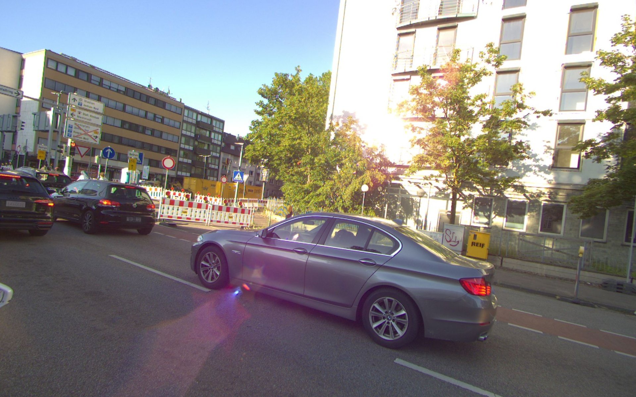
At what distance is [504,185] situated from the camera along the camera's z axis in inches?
583

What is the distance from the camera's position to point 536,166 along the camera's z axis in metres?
16.8

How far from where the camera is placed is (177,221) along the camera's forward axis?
50.8 ft

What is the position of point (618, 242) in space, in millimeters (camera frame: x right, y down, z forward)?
(13781, 1545, 15061)

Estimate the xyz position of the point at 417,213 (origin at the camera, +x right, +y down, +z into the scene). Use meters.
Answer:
(5.87, 0.37, 19.50)

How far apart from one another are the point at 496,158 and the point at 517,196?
17.8 ft

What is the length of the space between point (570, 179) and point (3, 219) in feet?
68.7

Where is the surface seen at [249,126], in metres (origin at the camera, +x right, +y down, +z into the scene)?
(-5.39, -5.97, 25.16)

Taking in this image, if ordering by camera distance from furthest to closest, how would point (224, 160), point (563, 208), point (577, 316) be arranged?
1. point (224, 160)
2. point (563, 208)
3. point (577, 316)

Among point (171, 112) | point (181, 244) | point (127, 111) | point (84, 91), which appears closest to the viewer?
point (181, 244)

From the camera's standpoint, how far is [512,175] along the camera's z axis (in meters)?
17.2

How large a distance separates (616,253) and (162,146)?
68631 millimetres

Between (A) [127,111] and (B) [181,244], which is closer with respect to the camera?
(B) [181,244]

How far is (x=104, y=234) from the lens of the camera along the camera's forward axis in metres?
9.27

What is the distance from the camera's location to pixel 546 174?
54.3 feet

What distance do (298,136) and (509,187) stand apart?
11.7 m

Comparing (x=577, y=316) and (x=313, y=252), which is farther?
(x=577, y=316)

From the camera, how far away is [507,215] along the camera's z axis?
1737 cm

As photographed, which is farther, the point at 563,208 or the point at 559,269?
the point at 563,208

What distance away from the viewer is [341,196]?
1757 centimetres

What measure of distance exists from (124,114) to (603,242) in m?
66.4

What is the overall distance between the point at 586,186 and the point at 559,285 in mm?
7957

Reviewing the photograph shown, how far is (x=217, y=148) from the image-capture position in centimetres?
7760
